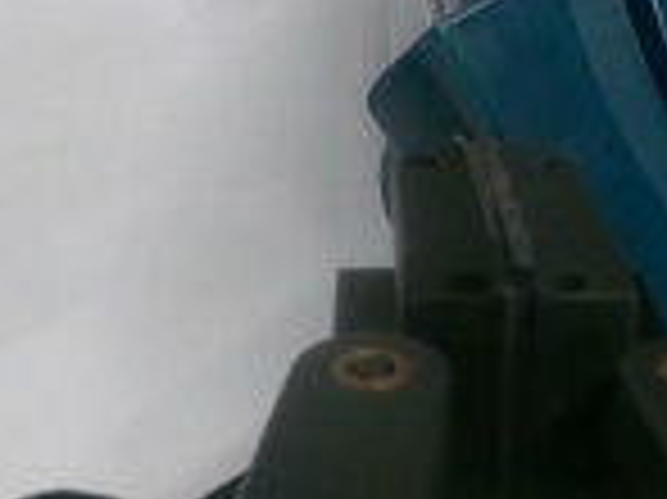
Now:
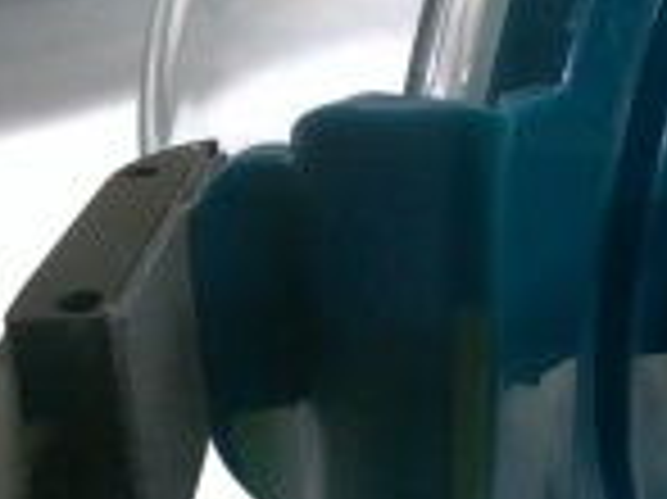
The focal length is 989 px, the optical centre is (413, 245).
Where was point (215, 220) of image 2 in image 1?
moved
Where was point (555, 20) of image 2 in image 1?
moved
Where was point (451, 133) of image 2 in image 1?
moved
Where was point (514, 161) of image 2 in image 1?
moved
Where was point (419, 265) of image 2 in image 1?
moved
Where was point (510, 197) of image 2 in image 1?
moved
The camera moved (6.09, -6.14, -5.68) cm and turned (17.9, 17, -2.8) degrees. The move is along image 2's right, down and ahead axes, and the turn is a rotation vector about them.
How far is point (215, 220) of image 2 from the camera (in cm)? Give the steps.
Match in image 1: it moved, so can't triangulate
Depth ≈ 9.6 cm
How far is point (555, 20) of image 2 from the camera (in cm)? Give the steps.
Match in image 1: it moved, so can't triangulate
Depth ≈ 8.6 cm
